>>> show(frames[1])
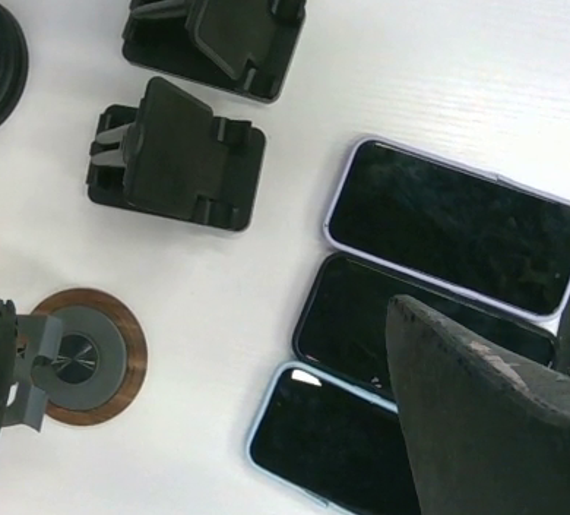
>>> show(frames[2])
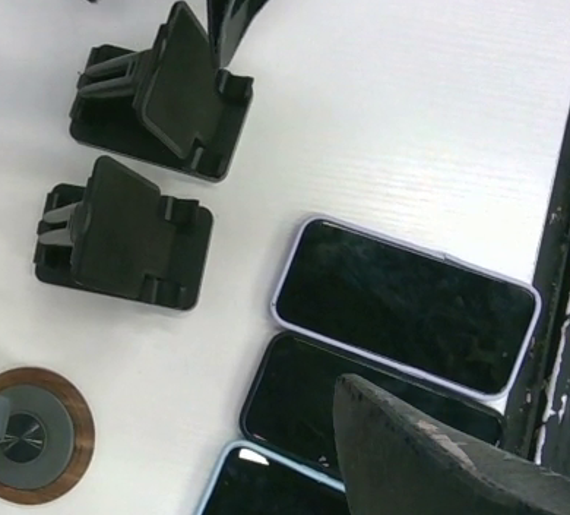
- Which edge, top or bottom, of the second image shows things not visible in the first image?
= top
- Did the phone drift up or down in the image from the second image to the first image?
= up
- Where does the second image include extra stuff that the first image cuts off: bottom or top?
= top
